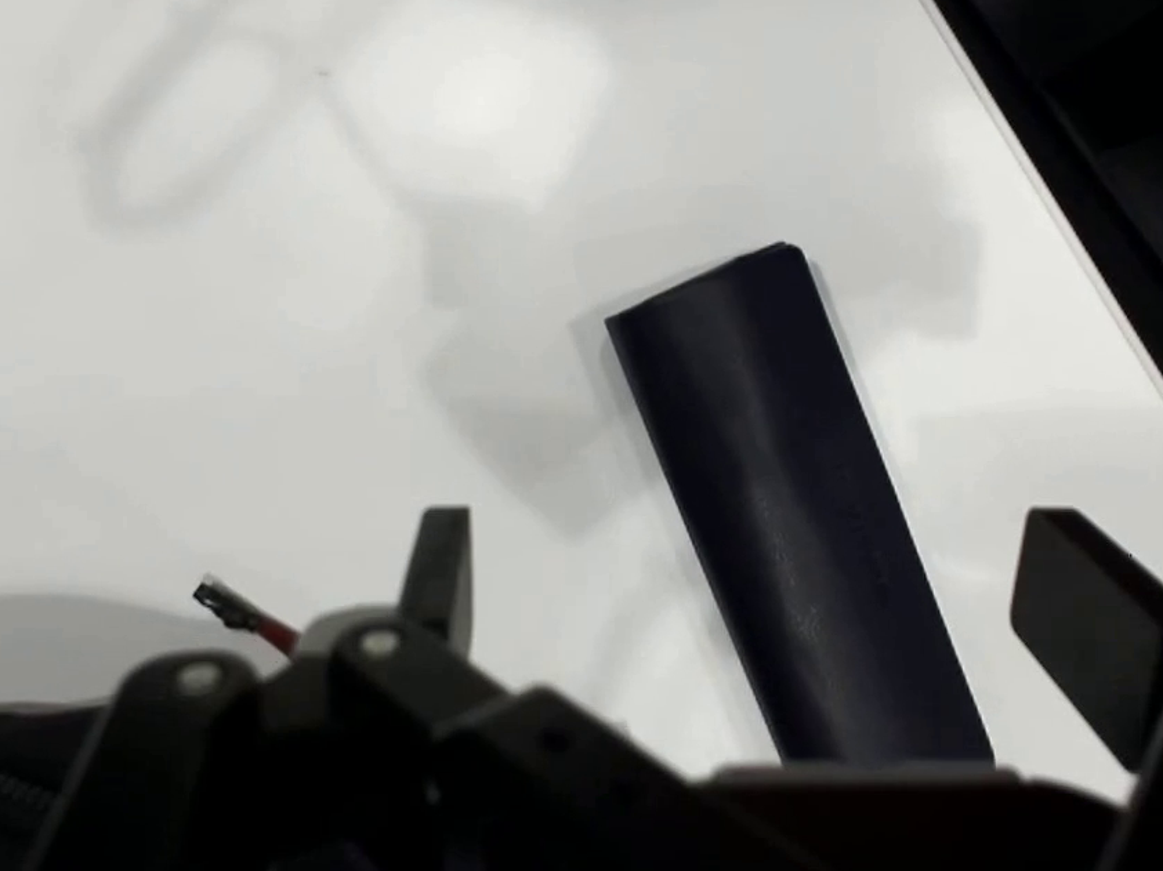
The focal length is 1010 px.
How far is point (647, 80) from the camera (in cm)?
30.0
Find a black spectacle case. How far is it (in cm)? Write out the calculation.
Pixel: (805, 511)
Edge pixels: (703, 569), (895, 496)
Span in the image = √((895 − 703)² + (569 − 496)²) = 205 px
True span ≈ 5.8 cm
Depth = focal length × true span / span in the image = 1010 × 5.8 / 205 = 28.6 cm
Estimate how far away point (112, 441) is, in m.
0.353
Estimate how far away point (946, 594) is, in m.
0.308
